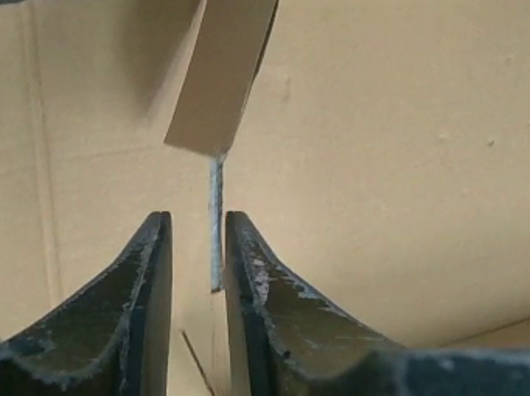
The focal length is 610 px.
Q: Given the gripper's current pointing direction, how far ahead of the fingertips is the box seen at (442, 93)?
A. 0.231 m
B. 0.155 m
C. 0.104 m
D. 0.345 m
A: C
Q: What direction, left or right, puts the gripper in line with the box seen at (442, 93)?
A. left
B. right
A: B
